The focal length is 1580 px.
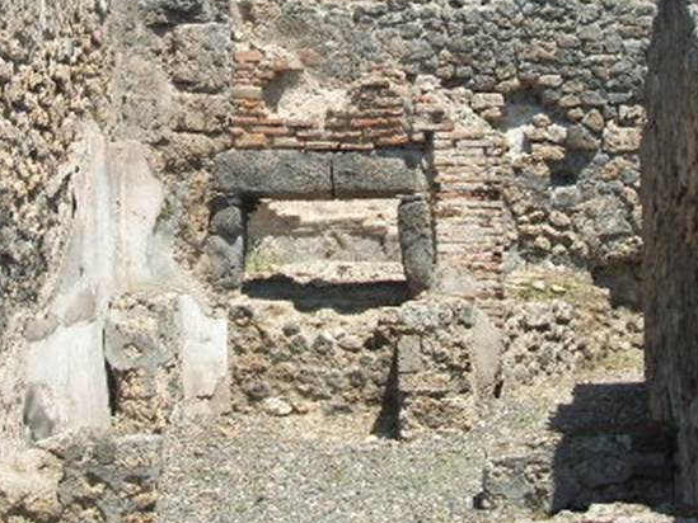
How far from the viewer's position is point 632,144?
37.9 ft

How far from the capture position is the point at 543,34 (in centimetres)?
1147

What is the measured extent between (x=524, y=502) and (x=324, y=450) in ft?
6.50

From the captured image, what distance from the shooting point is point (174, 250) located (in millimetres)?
10423

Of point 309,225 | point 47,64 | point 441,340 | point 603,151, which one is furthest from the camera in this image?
point 309,225

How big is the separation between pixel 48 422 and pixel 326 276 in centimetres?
562

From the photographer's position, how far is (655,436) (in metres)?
7.18

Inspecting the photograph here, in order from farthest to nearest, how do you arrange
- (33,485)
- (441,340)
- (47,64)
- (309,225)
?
(309,225) → (441,340) → (47,64) → (33,485)

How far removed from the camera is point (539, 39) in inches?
451

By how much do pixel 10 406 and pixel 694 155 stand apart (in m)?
3.35

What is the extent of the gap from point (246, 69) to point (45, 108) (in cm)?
278

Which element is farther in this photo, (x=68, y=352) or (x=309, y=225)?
(x=309, y=225)

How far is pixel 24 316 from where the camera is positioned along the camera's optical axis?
7.73m

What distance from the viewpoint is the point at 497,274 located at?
436 inches

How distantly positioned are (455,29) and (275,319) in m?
2.55

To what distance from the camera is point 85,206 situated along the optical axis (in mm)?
9016

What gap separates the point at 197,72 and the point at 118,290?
1.68 m

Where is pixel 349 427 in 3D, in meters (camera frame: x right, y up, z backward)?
(0.00, -1.05, -10.12)

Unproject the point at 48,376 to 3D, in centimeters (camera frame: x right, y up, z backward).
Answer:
(-154, -59, -811)

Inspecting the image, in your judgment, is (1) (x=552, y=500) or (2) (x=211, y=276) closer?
(1) (x=552, y=500)

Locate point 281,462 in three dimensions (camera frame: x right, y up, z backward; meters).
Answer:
(-0.37, -1.10, -8.72)

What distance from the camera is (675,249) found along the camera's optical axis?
7.02 meters
